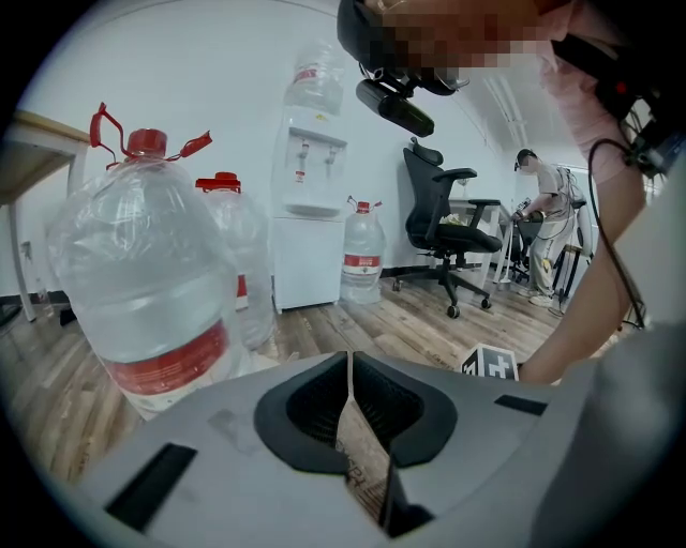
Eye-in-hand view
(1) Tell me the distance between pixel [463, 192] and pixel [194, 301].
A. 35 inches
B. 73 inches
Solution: B
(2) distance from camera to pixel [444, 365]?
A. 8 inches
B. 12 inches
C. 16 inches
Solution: C
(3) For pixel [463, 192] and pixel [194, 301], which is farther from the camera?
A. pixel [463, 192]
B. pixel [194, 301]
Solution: A
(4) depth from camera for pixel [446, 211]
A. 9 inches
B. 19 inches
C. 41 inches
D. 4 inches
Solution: C
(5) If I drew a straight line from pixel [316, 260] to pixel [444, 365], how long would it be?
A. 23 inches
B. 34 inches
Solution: A
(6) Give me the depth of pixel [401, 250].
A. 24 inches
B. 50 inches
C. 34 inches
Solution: B
